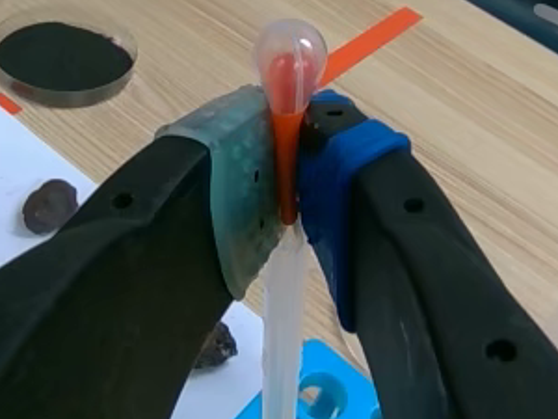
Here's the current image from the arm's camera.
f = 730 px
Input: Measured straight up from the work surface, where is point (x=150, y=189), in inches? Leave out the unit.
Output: 10.0
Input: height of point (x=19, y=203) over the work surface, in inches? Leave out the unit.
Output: 0.0
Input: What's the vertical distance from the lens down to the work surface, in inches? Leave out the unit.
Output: 12.8
